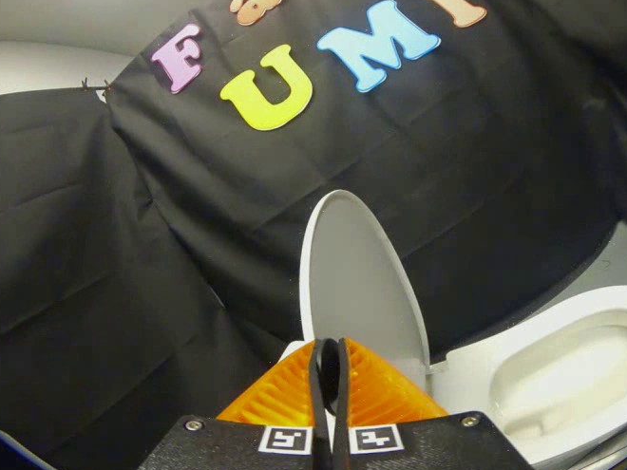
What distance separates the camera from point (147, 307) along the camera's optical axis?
891 millimetres

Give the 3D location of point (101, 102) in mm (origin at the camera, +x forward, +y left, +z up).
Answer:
(1052, 986, 662)

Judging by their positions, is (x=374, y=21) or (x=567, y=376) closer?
(x=567, y=376)

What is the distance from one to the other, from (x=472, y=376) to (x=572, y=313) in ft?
0.741

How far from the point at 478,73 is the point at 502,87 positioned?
101 mm

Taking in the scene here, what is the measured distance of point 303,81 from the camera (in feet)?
2.893

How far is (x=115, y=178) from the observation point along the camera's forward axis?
3.278 ft

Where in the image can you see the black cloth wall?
(27, 269)

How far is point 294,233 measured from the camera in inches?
39.96

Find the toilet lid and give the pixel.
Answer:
(358, 287)

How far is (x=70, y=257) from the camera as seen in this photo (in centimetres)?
75.4

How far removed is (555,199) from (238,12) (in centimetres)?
143.4

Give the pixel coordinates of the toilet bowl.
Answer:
(591,367)

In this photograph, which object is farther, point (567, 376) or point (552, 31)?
point (552, 31)

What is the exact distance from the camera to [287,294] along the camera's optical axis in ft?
3.561

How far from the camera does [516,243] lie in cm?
98.0

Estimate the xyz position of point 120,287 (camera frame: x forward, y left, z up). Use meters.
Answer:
(0.850, 0.619, -0.202)

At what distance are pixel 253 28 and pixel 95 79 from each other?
1176mm

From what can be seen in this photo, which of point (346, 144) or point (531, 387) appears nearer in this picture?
point (531, 387)

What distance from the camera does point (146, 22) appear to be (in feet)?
4.470
